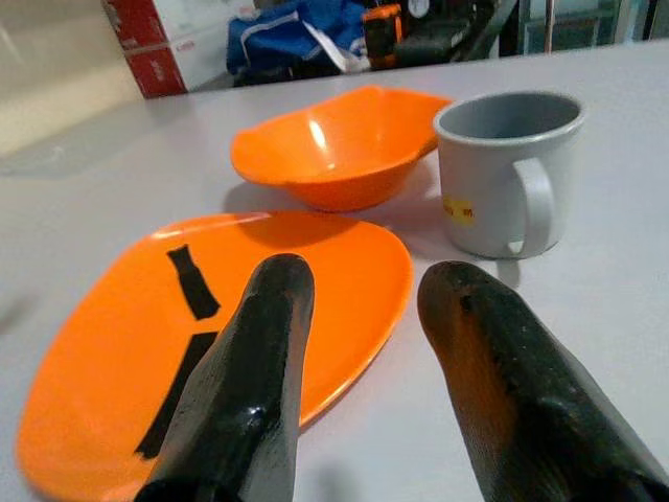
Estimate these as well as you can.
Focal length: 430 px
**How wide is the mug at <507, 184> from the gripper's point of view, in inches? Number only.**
2.8

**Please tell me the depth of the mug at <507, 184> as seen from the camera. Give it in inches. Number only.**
8.8

